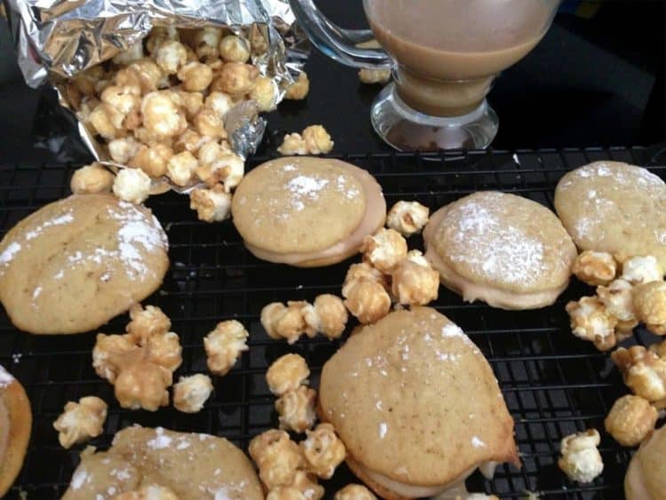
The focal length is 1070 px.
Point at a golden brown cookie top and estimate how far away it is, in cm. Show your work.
Location: (416, 400)
Edges: (334, 355), (517, 456)
Size in the image = sqrt((517 - 334)^2 + (456 - 355)^2) = 209 px
Real size: about 7.9 cm
Distance = focal length * real size / size in the image = 1070 * 7.9 / 209 = 40.4 cm
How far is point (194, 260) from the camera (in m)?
0.47
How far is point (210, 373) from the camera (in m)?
0.43
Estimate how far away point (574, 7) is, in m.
0.65
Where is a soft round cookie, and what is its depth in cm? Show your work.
Location: (307, 210)
Edges: (233, 213), (385, 206)
Size in the image = sqrt((385 - 233)^2 + (213 - 206)^2) = 152 px
Real size: about 6.7 cm
Distance = focal length * real size / size in the image = 1070 * 6.7 / 152 = 47.2 cm
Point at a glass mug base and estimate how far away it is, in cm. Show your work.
Location: (431, 127)
Edges: (370, 118), (496, 133)
Size in the image = sqrt((496 - 370)^2 + (133 - 118)^2) = 127 px
Real size: about 6.4 cm
Distance = focal length * real size / size in the image = 1070 * 6.4 / 127 = 53.9 cm
